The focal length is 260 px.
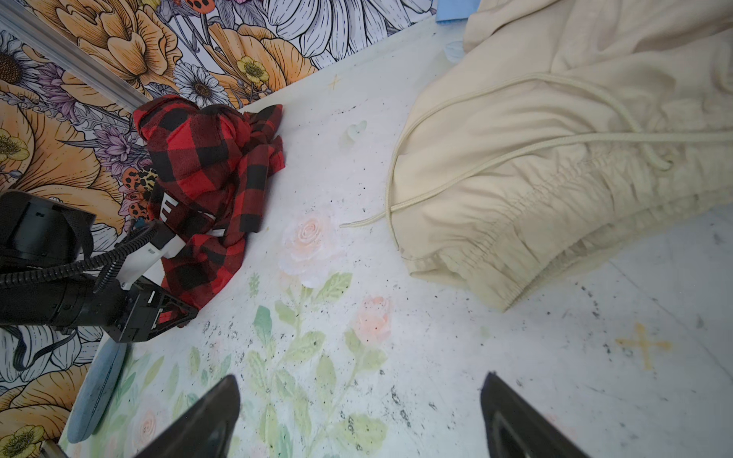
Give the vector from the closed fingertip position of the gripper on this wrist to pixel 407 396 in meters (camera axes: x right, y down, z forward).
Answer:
(0.043, 0.079, 0.132)

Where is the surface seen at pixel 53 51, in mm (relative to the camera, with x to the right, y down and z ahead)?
(-650, -377, 546)

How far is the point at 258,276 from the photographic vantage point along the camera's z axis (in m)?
0.376

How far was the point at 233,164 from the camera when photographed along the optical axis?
39.4 cm

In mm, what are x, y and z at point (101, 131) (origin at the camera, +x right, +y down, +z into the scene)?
(-621, -245, 617)

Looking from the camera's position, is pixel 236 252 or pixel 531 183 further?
pixel 236 252

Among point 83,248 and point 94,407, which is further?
point 94,407

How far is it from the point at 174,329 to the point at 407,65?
542mm

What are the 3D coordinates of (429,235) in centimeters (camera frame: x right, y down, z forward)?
(5.9, -0.3, 21.9)

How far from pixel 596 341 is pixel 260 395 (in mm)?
325

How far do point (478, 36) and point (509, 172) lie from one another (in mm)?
143

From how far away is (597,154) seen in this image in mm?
178

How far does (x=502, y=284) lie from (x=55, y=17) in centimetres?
89.7

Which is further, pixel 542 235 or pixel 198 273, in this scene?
pixel 198 273

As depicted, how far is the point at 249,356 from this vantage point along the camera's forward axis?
331 millimetres

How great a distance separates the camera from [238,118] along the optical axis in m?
0.395

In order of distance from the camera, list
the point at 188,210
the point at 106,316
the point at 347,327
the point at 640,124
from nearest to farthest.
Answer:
the point at 640,124 < the point at 347,327 < the point at 106,316 < the point at 188,210

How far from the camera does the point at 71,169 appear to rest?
0.570 m

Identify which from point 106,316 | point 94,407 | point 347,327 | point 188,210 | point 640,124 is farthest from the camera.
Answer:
point 94,407

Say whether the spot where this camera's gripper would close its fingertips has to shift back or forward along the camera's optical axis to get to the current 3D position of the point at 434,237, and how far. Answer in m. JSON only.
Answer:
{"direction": "forward", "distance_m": 0.123}

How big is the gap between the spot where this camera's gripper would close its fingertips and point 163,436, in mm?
57

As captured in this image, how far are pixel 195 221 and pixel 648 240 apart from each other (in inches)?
20.08

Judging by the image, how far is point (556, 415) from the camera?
0.177 meters

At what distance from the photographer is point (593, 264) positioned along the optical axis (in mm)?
195

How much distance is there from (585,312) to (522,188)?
96 mm

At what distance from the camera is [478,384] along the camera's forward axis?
0.204 metres

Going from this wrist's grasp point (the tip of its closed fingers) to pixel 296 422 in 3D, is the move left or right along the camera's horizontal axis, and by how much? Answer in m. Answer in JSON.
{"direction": "left", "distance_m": 0.066}
